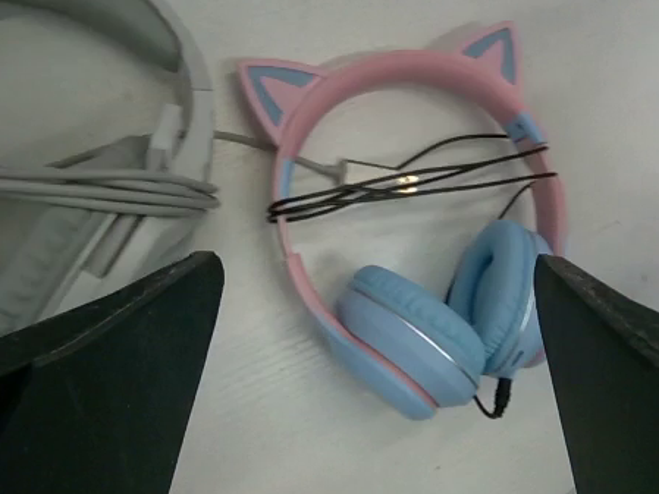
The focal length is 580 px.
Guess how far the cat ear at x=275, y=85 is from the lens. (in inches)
The camera sees the cat ear at x=275, y=85 at a depth of 12.4 in.
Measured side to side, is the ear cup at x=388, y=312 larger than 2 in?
No
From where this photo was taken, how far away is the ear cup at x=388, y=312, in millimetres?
From the lens, the ear cup at x=388, y=312 is about 284 mm away.
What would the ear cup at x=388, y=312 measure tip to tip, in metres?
The span of the ear cup at x=388, y=312 along its longest direction is 0.082 m.
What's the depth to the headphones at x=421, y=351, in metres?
Relative to the camera, the headphones at x=421, y=351 sits at a depth of 0.278 m.
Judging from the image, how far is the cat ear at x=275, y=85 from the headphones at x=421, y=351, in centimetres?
The real-world distance between the cat ear at x=275, y=85 and the headphones at x=421, y=351 is approximately 16.1 cm.
